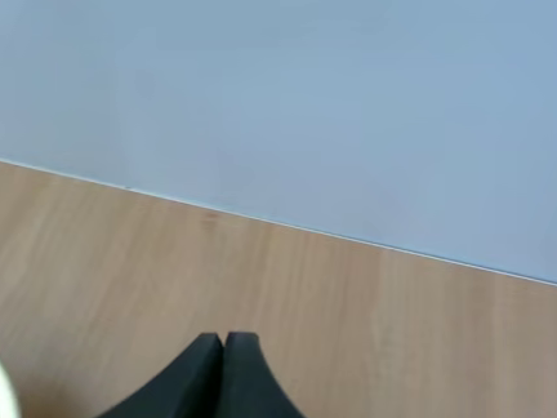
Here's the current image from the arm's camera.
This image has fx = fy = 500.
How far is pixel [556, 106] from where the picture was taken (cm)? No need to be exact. 24 centimeters
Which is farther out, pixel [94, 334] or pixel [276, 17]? pixel [94, 334]
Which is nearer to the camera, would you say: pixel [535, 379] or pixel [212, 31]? pixel [212, 31]
